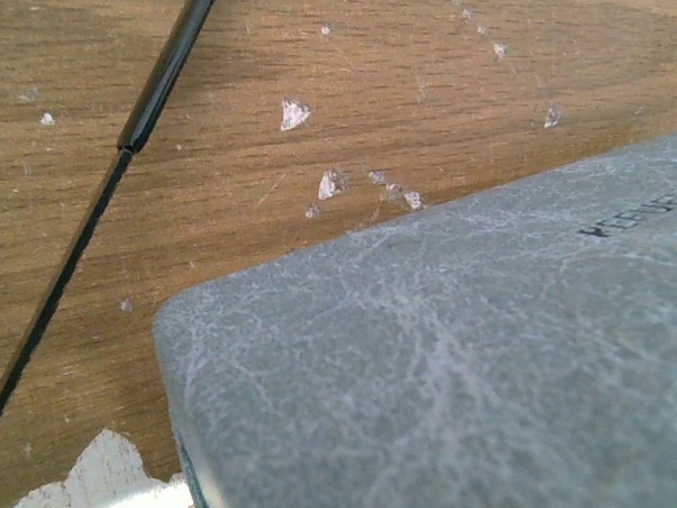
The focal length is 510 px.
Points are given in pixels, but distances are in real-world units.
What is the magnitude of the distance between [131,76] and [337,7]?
40mm

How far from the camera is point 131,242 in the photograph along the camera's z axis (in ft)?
0.284

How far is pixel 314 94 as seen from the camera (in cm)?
9.8

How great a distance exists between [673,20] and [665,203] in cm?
10.0

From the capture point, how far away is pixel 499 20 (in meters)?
0.114

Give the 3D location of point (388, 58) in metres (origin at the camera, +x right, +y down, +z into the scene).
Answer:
(0.010, -0.039, 0.104)

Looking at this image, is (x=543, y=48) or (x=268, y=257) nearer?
(x=268, y=257)

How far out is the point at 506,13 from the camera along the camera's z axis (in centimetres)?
11.5

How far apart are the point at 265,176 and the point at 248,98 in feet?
0.046

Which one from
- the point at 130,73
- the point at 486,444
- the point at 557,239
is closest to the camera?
the point at 486,444

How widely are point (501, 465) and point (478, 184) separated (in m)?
0.096

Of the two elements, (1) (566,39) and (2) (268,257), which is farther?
(1) (566,39)

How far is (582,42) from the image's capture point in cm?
12.6

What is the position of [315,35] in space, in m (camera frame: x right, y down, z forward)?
(-0.004, -0.040, 0.097)

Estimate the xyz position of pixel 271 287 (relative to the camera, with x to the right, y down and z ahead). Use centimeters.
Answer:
(-0.9, 0.4, 6.6)

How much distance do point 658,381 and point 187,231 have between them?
0.248 ft

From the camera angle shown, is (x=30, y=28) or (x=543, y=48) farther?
(x=543, y=48)

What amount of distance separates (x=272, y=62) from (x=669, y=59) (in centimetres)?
11.2

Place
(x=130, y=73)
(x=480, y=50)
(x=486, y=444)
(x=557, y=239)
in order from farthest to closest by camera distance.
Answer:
1. (x=480, y=50)
2. (x=130, y=73)
3. (x=557, y=239)
4. (x=486, y=444)

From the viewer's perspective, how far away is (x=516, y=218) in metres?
0.076

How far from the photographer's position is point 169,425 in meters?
0.093

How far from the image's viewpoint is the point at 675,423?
0.029 m

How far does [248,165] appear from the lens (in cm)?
9.4
